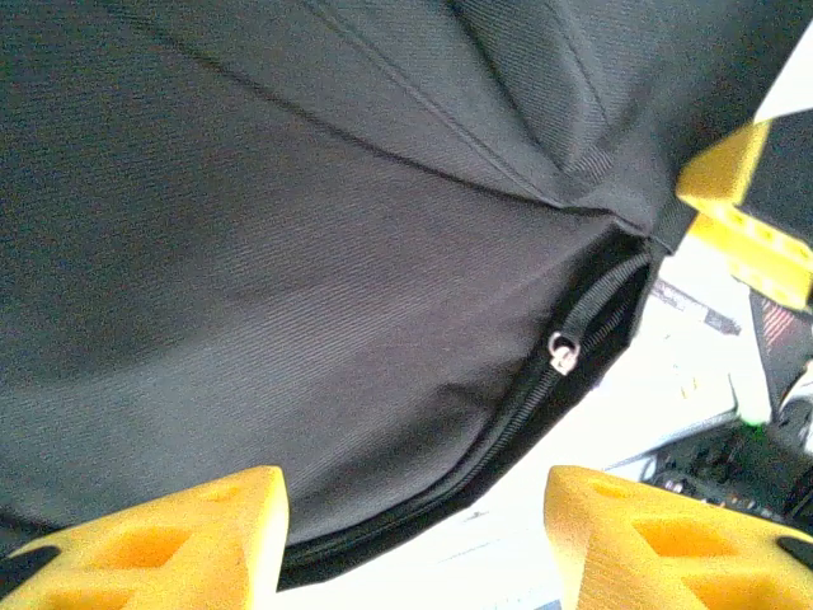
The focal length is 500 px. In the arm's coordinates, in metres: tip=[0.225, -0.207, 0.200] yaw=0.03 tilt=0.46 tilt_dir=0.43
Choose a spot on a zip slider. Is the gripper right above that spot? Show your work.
Zip slider: at (563, 350)
Where the gripper would land: (314, 354)
Error right in the picture ≈ 0.104 m
Error up in the picture ≈ -0.016 m
Picture right, in the arm's axes = (cos(yaw), sin(yaw)) = (cos(0.03), sin(0.03)) = (1.000, 0.030)
Picture up, in the arm's axes = (-sin(yaw), cos(yaw)) = (-0.030, 1.000)
Move = error right × picture right + error up × picture up = 0.104 × (1.000, 0.030) + (-0.016) × (-0.030, 1.000) = (0.104, -0.013) m
Target = tip + move = (0.225, -0.207) + (0.104, -0.013) = (0.329, -0.220) m
Length of the move = √(0.104² + (-0.013)²) = 0.105 m
Lined up (within 0.02 m)? 0.105 ≥ 0.02, so no
